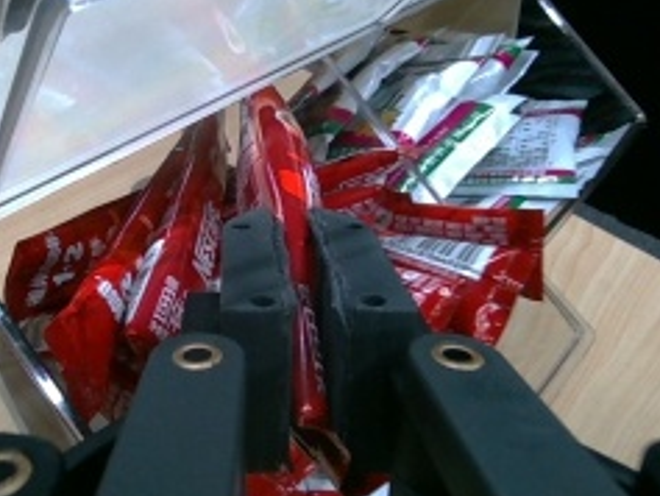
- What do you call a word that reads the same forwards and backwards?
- A palindrome
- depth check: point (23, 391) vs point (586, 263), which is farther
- Point (586, 263) is more distant.
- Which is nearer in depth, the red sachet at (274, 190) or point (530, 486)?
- Point (530, 486) is the nearer one.
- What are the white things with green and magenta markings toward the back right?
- They are small, slim packets lying in a pile in a clear container.
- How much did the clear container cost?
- The photo can't tell us what the container cost.
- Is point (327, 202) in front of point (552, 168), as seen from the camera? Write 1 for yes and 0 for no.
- 1
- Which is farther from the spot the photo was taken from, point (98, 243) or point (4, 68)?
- Point (98, 243) is further away.
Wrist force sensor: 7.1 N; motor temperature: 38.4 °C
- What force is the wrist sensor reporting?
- The wrist sensor is reporting 7.1 N.
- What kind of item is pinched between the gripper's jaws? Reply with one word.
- Sachet
